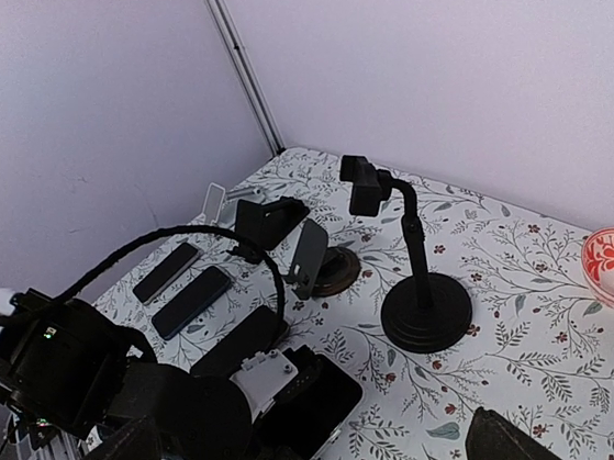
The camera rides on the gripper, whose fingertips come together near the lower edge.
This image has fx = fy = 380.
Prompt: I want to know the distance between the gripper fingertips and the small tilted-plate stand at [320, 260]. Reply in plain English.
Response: Distance from the fingertips to the small tilted-plate stand at [320, 260]: 39.5 centimetres.

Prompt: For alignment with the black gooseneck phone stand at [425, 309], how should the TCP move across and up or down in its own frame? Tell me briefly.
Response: It's 13.8 centimetres right and 15.6 centimetres down.

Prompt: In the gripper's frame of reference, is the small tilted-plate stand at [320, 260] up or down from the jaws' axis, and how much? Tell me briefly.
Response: Shift 13.3 centimetres down.

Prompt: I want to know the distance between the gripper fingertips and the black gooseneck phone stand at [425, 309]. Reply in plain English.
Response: Distance from the fingertips to the black gooseneck phone stand at [425, 309]: 35.6 centimetres.

